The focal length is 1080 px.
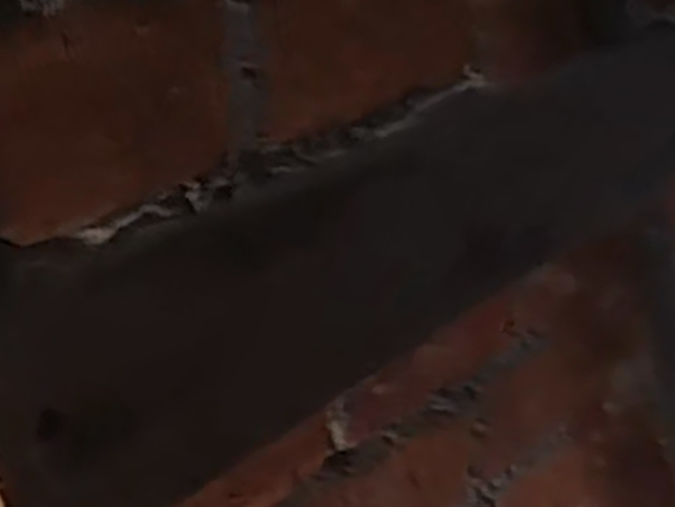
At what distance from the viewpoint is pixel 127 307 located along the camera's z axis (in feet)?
0.984

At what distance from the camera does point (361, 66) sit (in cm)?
66.4

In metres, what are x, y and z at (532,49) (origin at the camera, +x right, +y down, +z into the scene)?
(0.105, -0.109, 0.587)

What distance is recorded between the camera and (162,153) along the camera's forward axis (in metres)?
0.559

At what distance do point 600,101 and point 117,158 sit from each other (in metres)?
0.234

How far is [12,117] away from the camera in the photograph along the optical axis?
49.3 cm

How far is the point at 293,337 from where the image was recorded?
33.3 cm

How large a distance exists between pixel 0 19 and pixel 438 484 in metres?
0.550

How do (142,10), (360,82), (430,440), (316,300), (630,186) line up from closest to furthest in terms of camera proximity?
(316,300) → (630,186) → (142,10) → (360,82) → (430,440)

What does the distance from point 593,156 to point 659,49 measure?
100 mm

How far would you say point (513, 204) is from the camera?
1.375 ft

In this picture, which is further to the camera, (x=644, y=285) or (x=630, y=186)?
(x=644, y=285)

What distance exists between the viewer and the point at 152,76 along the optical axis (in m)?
0.541

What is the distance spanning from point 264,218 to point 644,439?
0.323 meters

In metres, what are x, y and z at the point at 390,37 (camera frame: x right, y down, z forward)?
(0.032, -0.132, 0.673)

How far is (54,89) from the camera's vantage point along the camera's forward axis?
0.502 m

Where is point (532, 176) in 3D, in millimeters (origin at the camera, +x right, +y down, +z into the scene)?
(77, -30, 432)

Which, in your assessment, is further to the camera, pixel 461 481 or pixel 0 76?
pixel 461 481

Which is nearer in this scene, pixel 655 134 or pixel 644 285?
pixel 655 134

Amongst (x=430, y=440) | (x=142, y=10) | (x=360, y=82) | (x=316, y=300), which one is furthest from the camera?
(x=430, y=440)

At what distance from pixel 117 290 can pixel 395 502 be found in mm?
564

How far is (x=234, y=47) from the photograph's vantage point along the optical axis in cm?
58.0

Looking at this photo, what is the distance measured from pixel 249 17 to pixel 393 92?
0.465 ft
